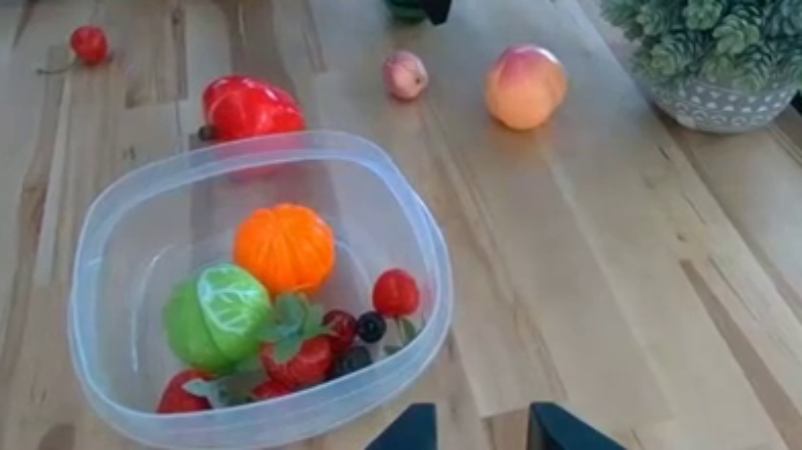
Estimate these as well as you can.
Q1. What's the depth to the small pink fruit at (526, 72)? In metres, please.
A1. The camera is 0.420 m from the small pink fruit at (526, 72).

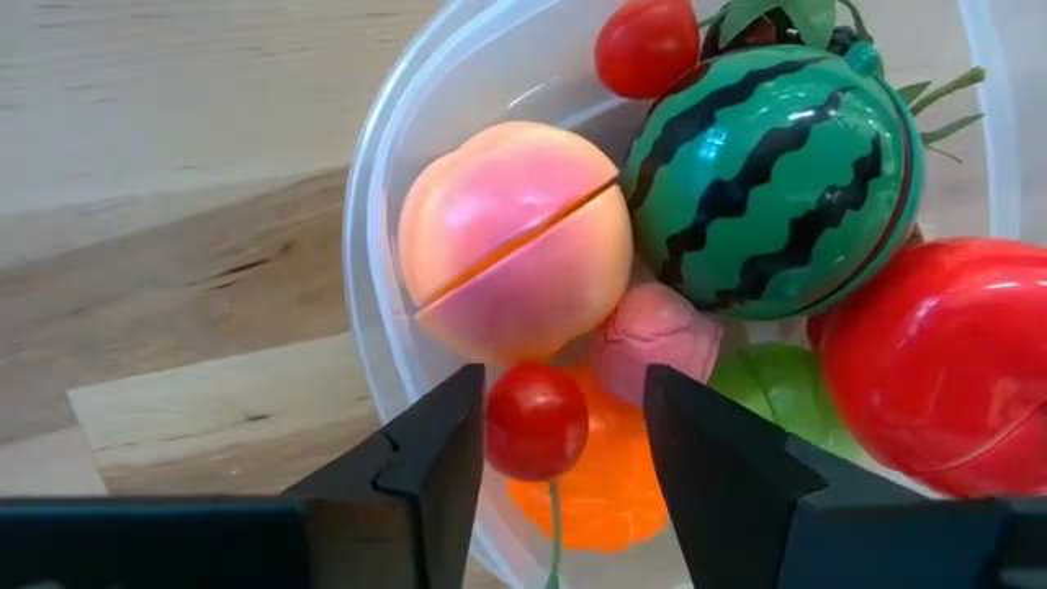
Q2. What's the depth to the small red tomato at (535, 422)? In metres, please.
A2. The camera is 0.104 m from the small red tomato at (535, 422).

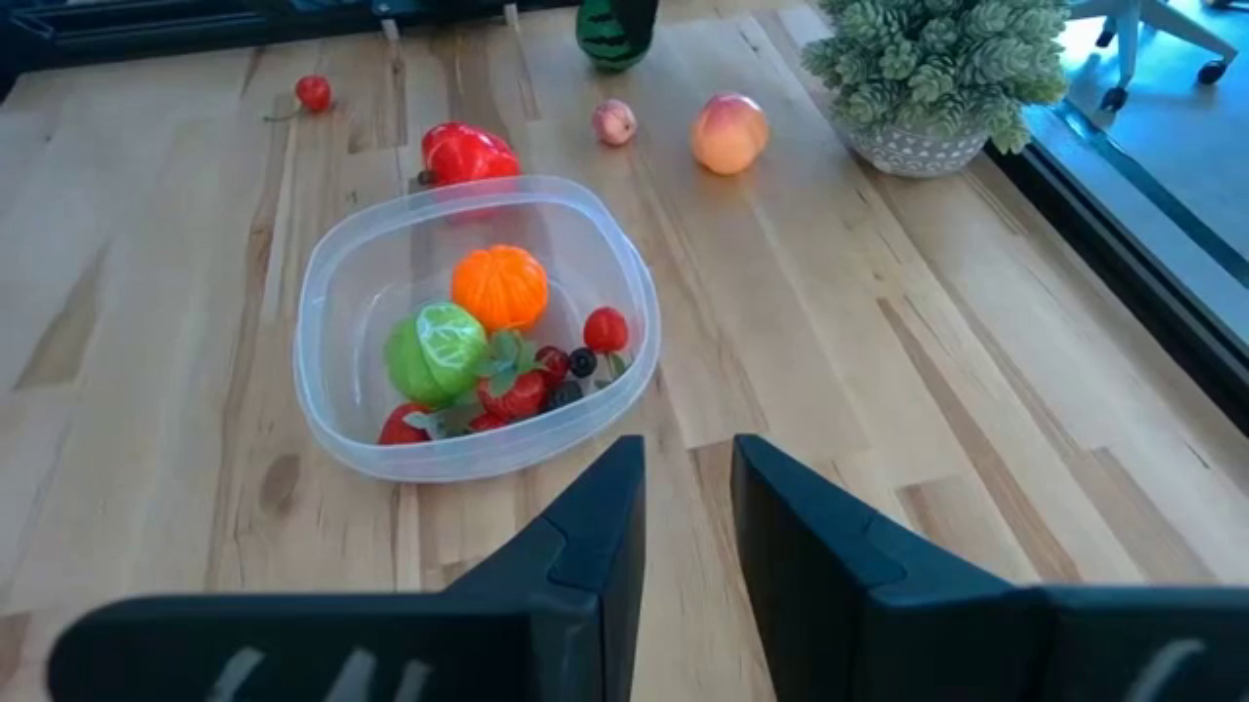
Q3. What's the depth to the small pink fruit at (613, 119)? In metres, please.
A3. The camera is 0.453 m from the small pink fruit at (613, 119).

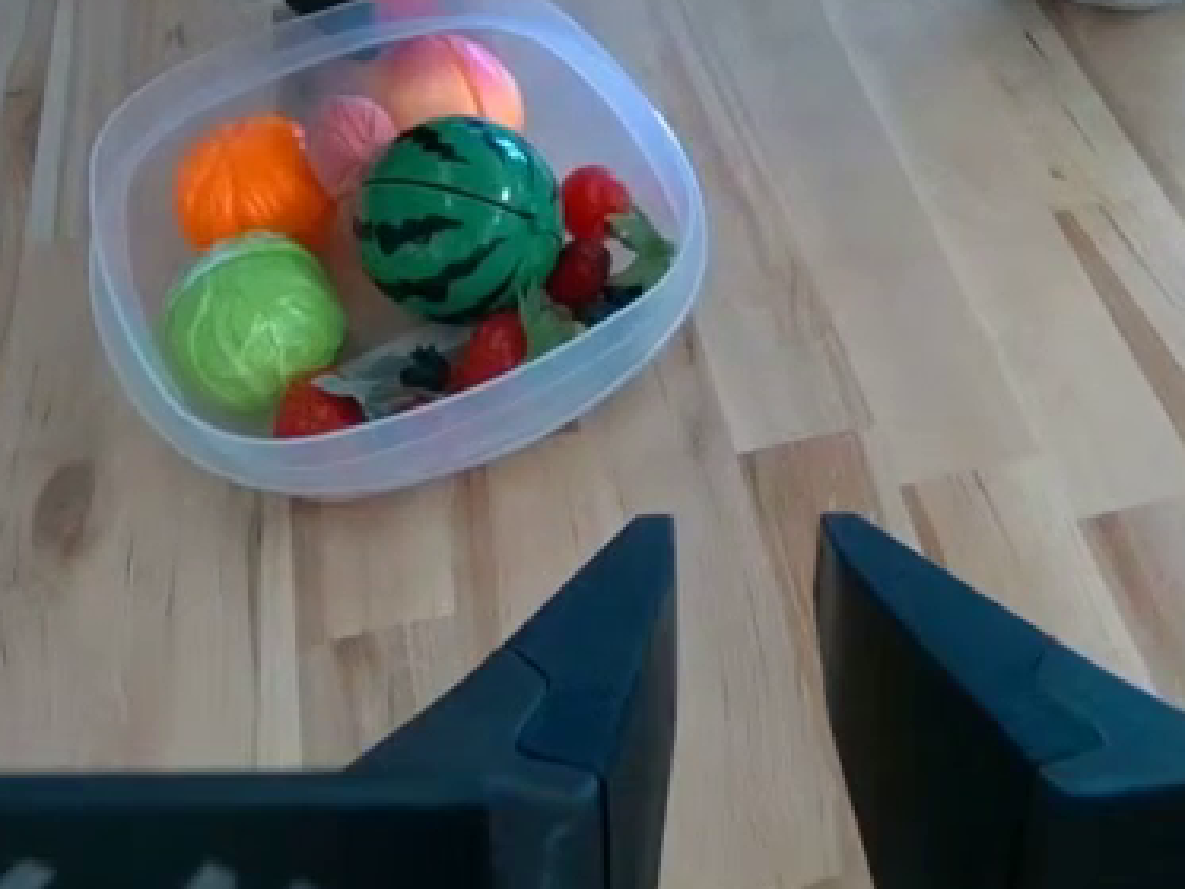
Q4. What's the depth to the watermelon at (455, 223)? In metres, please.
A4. The camera is 0.281 m from the watermelon at (455, 223).

